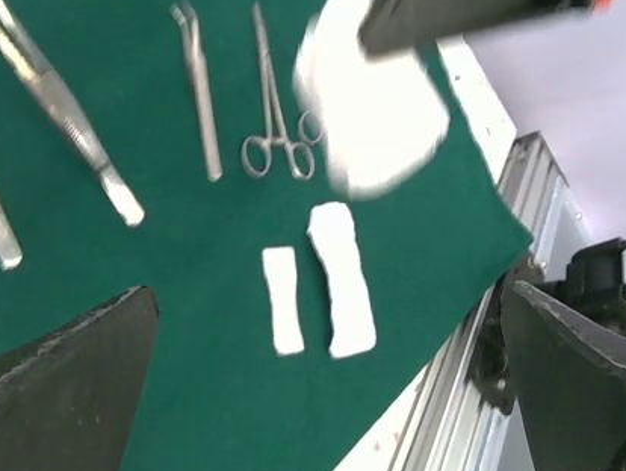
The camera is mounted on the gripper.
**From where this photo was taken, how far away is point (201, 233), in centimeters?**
about 37.8 centimeters

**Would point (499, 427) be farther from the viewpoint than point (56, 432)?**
yes

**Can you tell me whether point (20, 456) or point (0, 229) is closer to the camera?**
point (20, 456)

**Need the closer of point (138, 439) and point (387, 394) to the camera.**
point (138, 439)

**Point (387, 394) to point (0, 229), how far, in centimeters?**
about 29.9 centimeters

